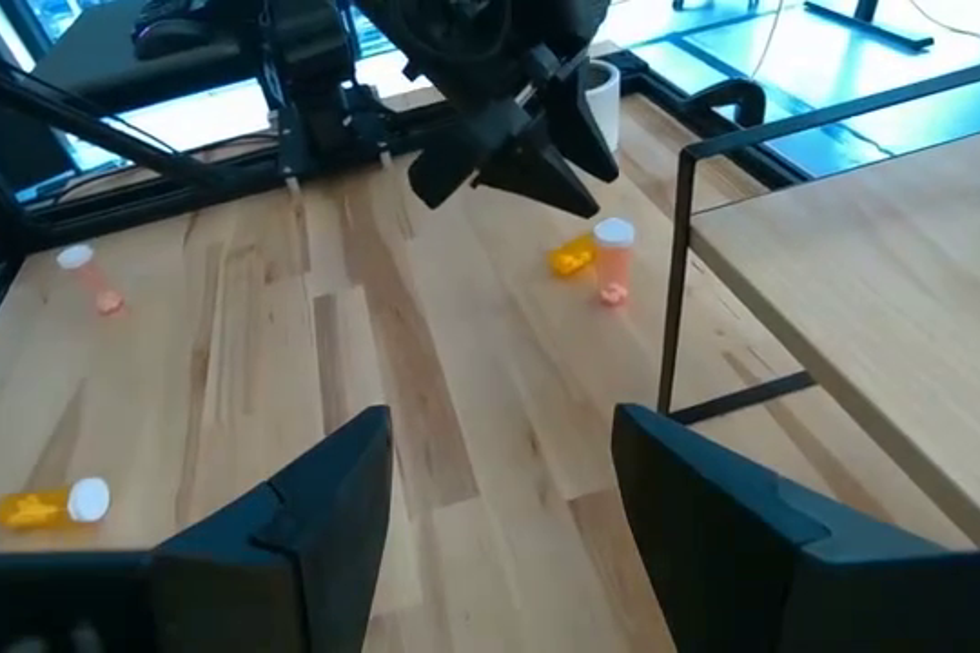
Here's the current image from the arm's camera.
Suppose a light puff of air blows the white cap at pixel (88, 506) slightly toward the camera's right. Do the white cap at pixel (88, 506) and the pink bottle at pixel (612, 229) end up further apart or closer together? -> Closer together
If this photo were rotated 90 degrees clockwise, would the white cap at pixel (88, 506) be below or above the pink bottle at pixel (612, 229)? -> Above
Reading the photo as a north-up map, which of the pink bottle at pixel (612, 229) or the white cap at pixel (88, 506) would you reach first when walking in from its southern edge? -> The white cap
